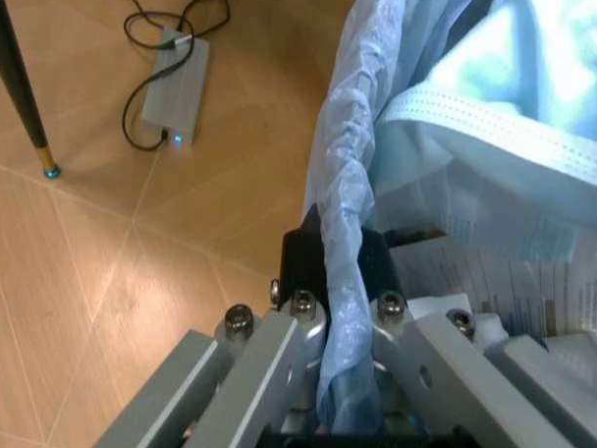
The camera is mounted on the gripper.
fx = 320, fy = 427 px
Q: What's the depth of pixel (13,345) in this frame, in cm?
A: 70.9 cm
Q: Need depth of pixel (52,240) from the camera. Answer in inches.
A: 30.6 in
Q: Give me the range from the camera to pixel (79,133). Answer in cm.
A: 85.5 cm
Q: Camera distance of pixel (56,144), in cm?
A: 83.3 cm
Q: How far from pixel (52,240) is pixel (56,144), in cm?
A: 19.3 cm
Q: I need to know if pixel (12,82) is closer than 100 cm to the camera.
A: yes
